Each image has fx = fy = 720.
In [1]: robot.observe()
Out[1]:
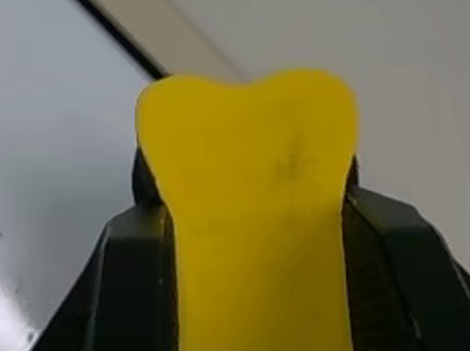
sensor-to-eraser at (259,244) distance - 9.3 centimetres
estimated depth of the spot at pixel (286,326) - 8.8 centimetres
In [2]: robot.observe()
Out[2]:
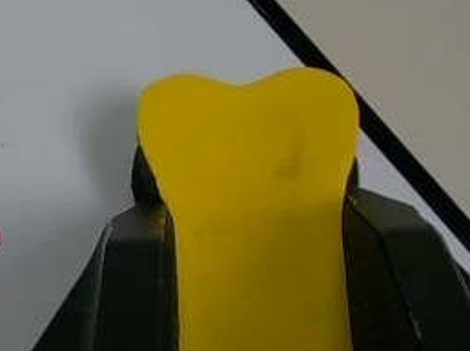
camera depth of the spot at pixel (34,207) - 10.8 centimetres
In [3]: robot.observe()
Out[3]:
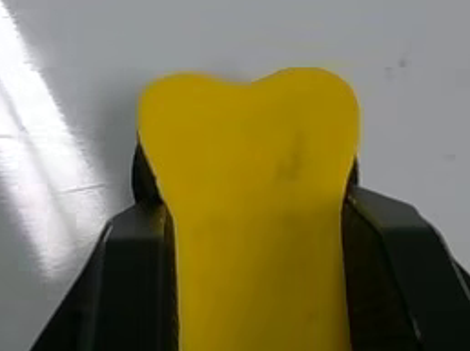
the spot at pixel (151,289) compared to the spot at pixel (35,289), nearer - the spot at pixel (151,289)
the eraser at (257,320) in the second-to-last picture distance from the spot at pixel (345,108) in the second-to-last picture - 3.4 centimetres
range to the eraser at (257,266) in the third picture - 9.3 centimetres
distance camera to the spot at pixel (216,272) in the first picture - 8.9 centimetres
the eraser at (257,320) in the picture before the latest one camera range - 8.7 centimetres
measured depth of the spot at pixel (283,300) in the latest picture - 9.1 centimetres
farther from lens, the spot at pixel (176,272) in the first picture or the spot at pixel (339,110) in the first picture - the spot at pixel (339,110) in the first picture
